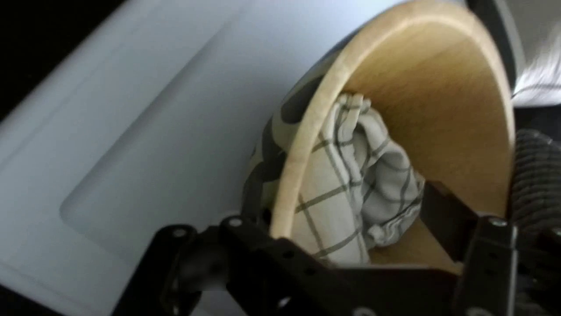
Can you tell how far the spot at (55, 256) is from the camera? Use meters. 0.249 meters
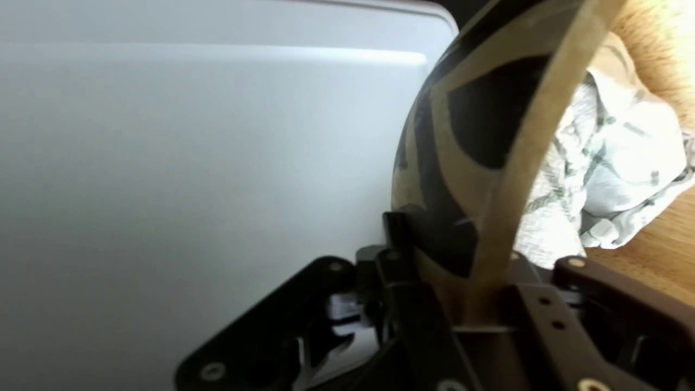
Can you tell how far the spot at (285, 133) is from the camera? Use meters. 0.391 meters
